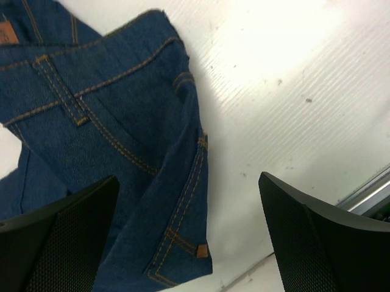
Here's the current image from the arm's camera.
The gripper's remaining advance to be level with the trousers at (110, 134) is 2.2 in.
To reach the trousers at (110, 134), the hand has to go left.
